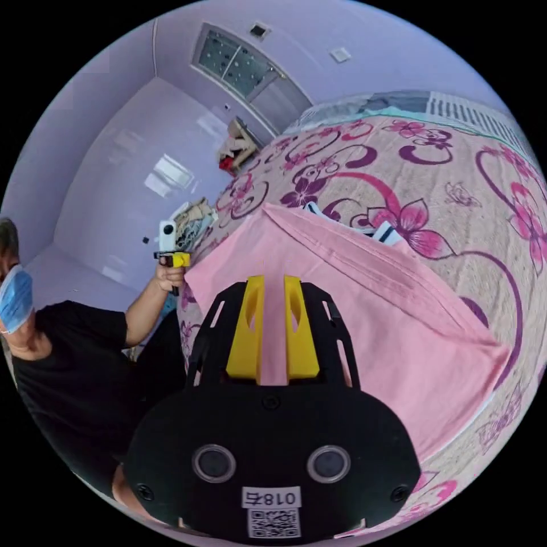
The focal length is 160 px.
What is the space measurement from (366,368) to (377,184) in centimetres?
32.4

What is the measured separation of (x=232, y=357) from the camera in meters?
0.07

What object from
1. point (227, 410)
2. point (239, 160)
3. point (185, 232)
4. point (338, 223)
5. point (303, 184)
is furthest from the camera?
point (239, 160)

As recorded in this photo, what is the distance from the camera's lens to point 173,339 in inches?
23.69

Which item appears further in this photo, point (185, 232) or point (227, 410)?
point (185, 232)

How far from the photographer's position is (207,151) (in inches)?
85.21

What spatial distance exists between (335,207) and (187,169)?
3099 millimetres

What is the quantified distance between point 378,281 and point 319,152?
50.5 cm

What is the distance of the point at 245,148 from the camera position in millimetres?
1957

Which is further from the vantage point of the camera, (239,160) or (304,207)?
(239,160)

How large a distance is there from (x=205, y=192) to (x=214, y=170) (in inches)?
17.72

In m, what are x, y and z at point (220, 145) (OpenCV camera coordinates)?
(-0.986, -2.402, 2.187)

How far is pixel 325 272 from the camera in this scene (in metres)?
0.25

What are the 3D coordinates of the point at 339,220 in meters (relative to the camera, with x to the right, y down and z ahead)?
(0.122, -0.109, 0.277)

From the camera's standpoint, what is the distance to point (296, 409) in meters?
0.04

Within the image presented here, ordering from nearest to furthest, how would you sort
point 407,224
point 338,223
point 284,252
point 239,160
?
point 407,224
point 338,223
point 284,252
point 239,160

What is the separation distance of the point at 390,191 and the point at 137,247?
362.9cm

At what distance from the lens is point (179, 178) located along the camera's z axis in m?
2.23

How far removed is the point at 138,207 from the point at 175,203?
72.4 cm

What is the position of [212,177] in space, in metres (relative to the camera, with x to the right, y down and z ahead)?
(-1.150, -1.869, 2.487)

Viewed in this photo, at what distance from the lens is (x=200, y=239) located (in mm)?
772

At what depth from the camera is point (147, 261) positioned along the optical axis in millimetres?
2610
